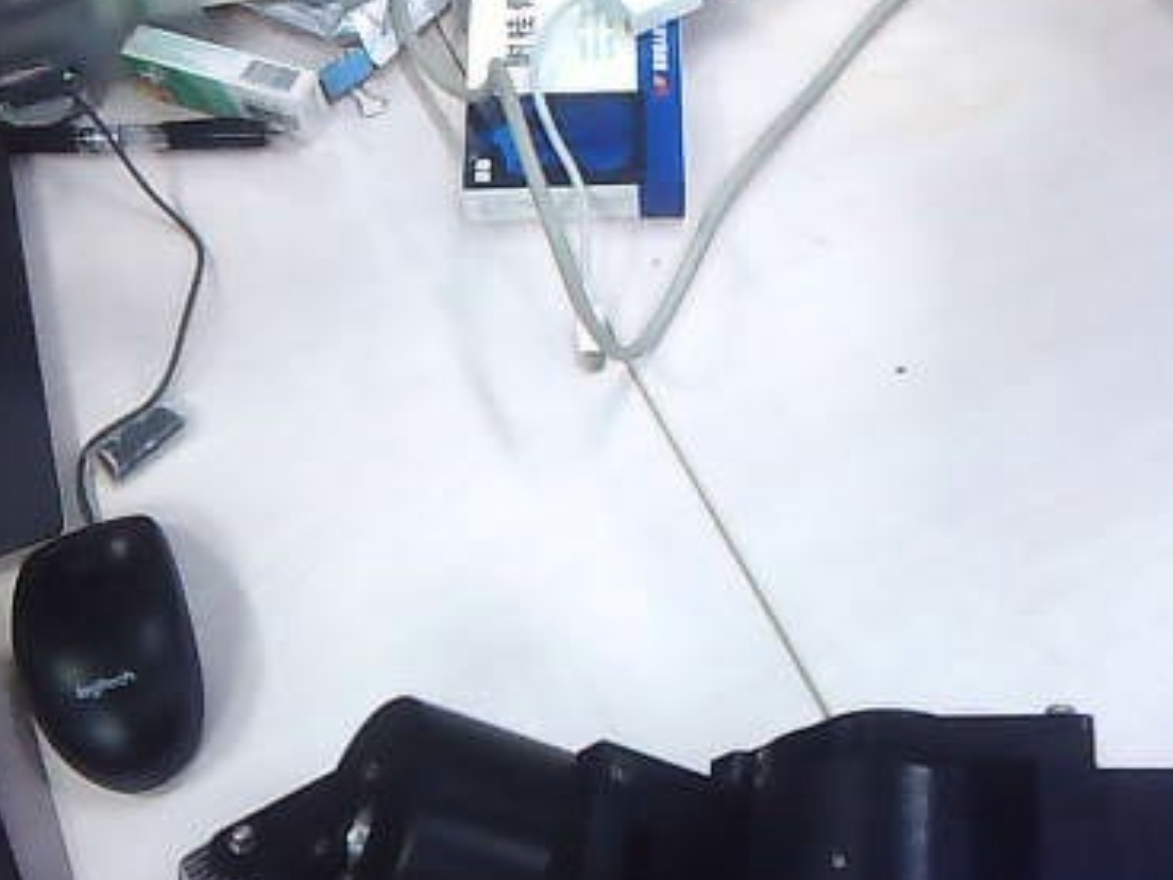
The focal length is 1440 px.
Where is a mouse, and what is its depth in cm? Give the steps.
Pixel: (106, 652)
Edges: (75, 530), (141, 793)
Span in pixels = sqrt((141 - 75)**2 + (793 - 530)**2) = 271 px
Real span ~ 10.6 cm
Distance = focal length * real span / span in pixels = 1440 * 10.6 / 271 = 56.3 cm
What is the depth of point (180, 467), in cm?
59.3
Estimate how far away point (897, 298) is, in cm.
61.3
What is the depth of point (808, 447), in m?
0.58
